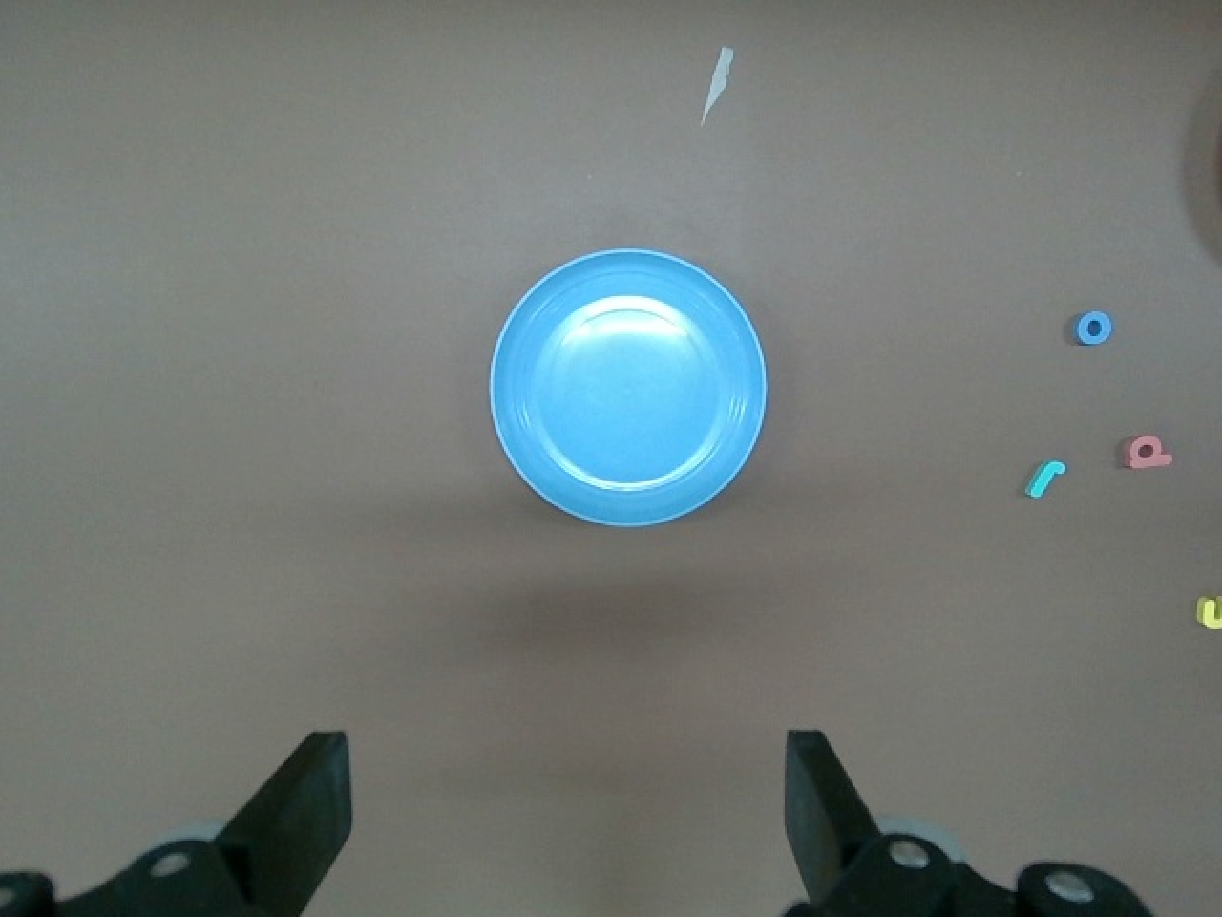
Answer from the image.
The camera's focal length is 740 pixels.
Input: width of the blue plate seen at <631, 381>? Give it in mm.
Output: ~196mm
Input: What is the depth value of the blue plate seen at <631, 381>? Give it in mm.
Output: ~546mm
